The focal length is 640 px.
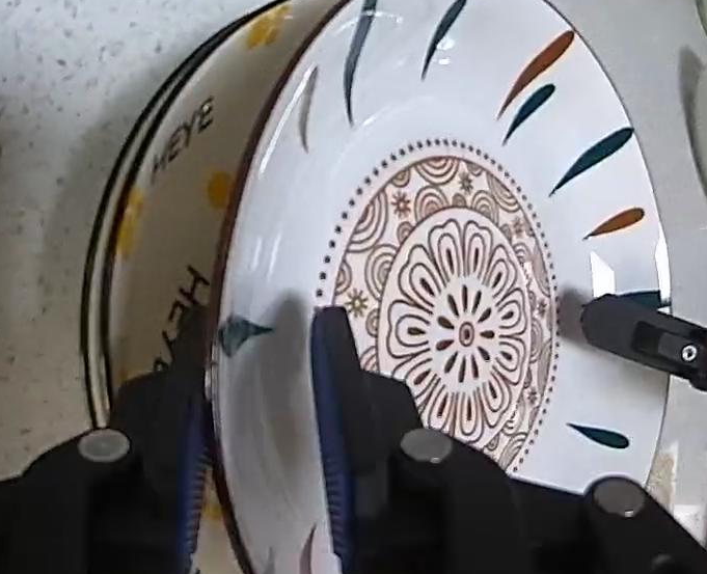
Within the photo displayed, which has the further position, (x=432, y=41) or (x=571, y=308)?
(x=571, y=308)

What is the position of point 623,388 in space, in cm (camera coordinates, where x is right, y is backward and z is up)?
(10.0, -22.1, -4.1)

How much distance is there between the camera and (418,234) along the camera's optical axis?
166mm

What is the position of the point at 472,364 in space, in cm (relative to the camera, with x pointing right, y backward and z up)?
(3.4, -18.0, -2.3)

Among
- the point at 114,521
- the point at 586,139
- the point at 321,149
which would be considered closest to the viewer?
the point at 114,521

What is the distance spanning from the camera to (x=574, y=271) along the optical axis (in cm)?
21.0

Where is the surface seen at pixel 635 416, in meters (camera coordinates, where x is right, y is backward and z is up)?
(0.107, -0.223, -0.053)

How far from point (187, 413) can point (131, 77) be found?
0.102 meters

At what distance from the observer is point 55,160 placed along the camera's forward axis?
0.141 meters

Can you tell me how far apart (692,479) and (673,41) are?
0.365m

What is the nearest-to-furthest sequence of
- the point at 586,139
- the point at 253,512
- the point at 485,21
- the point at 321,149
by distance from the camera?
the point at 253,512, the point at 321,149, the point at 485,21, the point at 586,139

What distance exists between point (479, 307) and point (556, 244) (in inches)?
1.69

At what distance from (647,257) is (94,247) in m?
0.181

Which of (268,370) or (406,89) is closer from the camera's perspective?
(268,370)

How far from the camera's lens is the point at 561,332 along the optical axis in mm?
208

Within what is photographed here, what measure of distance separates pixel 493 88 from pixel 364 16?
5.8cm

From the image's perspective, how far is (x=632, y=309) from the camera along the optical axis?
7.94 inches

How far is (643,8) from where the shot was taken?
44.0cm

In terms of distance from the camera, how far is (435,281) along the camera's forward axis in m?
0.171

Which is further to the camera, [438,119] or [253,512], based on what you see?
[438,119]

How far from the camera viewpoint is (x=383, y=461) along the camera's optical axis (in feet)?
0.289

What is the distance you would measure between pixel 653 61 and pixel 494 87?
1.107 feet

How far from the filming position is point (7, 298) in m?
0.132
